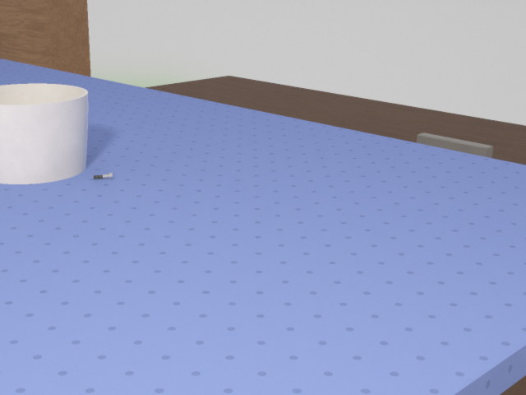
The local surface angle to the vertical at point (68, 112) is 2°.
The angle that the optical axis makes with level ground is 17°.
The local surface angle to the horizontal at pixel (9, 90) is 88°.
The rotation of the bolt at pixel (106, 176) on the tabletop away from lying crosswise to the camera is 19°.
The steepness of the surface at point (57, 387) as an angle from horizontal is 0°.
